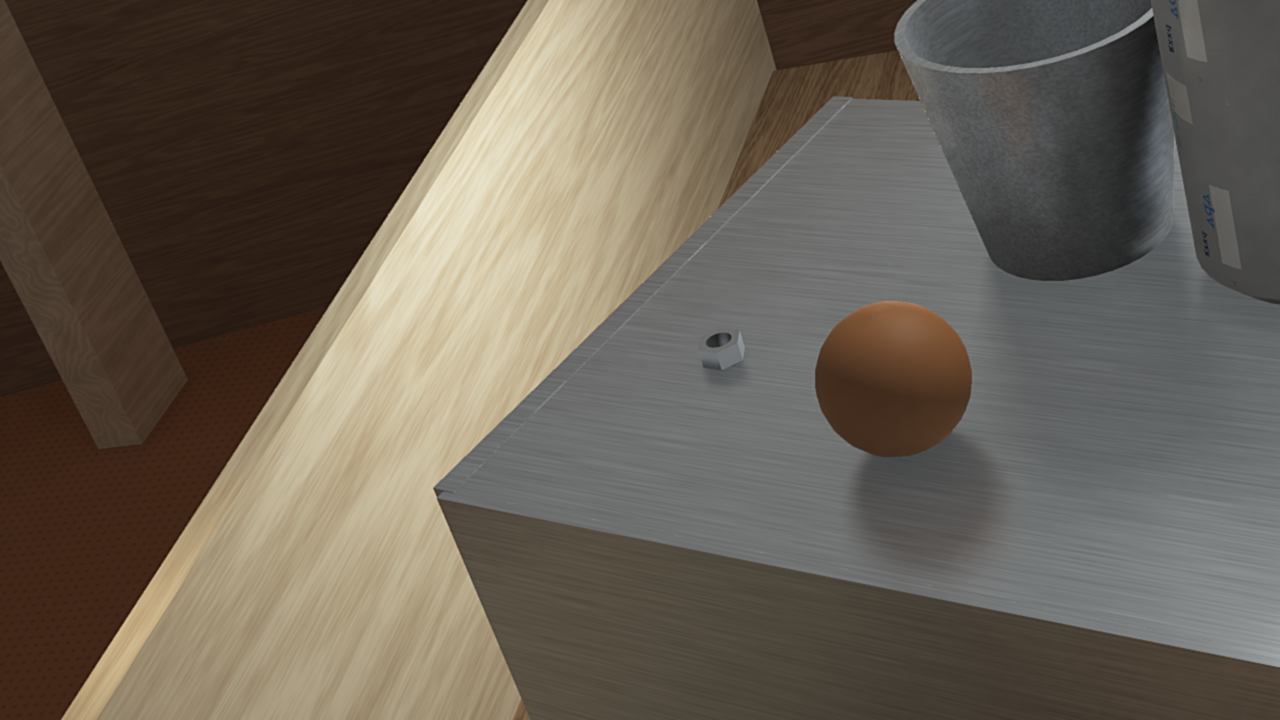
So how far away from us is the surface at <1134, 474> in this picture? In m, please. No need to be exact.
0.54 metres.
Which has the lower depth value, the nut near <721, 348> or the surface at <1269, 480>?
The surface at <1269, 480>.
Looking at this photo, what's the depth of the ball near <893, 379>? In m, please. No need to be exact.
0.54 metres.
The cup near <1049, 126> — depth? In m, please. No need to be exact.
0.59 metres.
